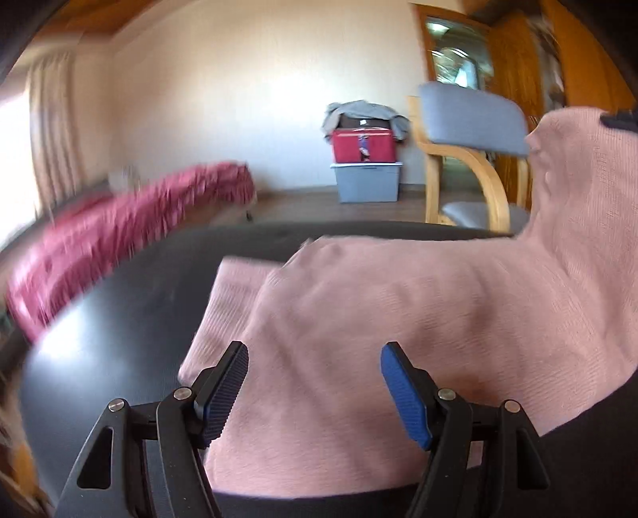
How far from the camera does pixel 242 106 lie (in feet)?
6.41

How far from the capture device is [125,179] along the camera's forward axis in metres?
2.25

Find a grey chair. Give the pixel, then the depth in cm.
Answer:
(471, 120), 53.9 cm

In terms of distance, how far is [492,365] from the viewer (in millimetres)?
135

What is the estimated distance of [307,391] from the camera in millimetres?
148

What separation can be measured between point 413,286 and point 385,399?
106mm

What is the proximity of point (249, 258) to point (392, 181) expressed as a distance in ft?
6.16

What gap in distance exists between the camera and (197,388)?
2.99 inches

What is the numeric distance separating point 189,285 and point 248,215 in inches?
72.13

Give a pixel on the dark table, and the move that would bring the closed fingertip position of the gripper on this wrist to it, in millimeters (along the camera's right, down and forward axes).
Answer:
(120,319), offset (-268, 22, 130)

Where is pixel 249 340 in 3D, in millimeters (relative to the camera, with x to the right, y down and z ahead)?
(-50, 49, 184)

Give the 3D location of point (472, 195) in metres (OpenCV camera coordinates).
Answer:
(1.678, -0.869, 2.091)

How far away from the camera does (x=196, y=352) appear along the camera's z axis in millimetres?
186

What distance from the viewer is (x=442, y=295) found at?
0.618 feet

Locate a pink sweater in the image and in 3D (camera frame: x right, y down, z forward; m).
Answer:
[399, 319], at (0.067, 0.032, 0.181)

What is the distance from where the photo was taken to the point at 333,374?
15.6 cm

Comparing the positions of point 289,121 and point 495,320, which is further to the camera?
point 289,121

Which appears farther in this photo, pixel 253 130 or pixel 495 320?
pixel 253 130

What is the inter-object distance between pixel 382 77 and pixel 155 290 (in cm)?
241.8

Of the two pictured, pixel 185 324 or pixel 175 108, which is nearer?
pixel 185 324
